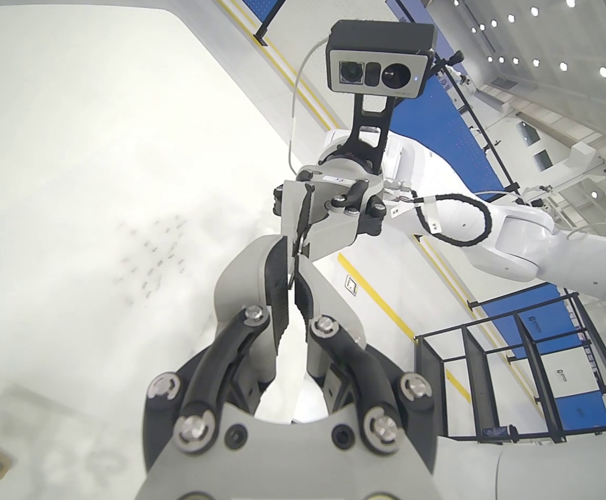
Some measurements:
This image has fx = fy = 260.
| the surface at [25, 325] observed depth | 170 mm |
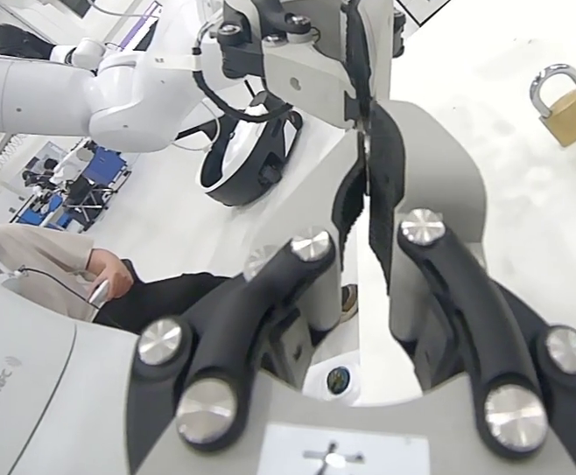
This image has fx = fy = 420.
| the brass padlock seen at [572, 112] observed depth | 256 mm |
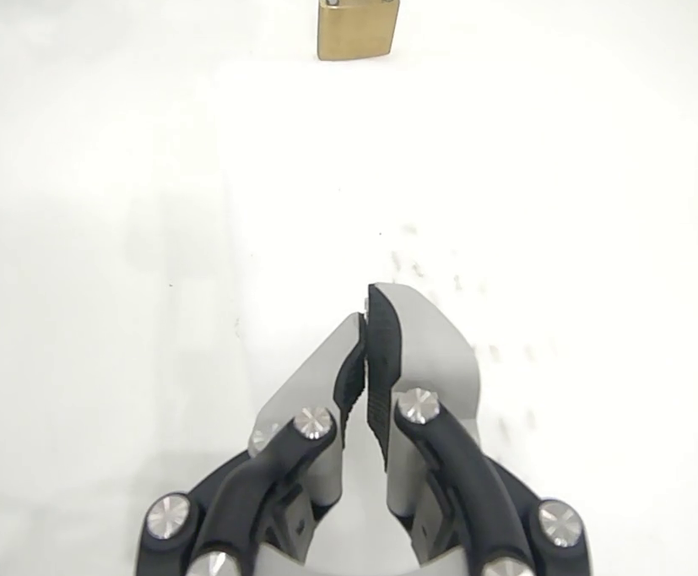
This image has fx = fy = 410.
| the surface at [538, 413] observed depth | 176 mm |
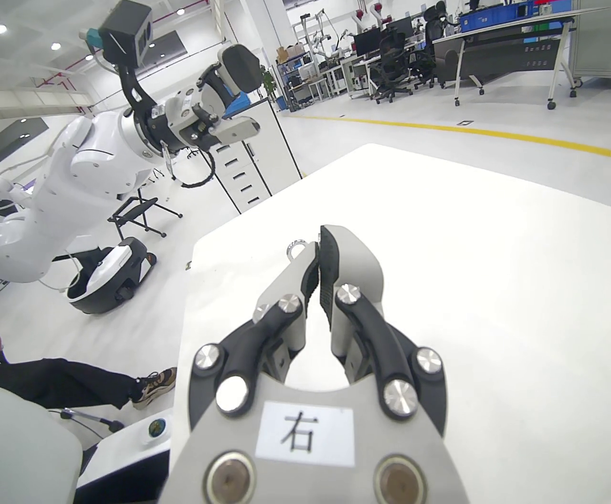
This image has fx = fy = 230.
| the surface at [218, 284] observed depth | 454 mm |
